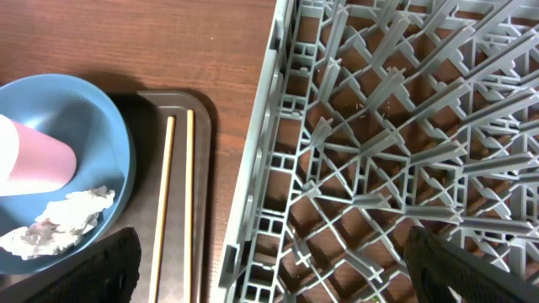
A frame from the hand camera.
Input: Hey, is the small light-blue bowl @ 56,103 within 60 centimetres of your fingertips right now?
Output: Yes.
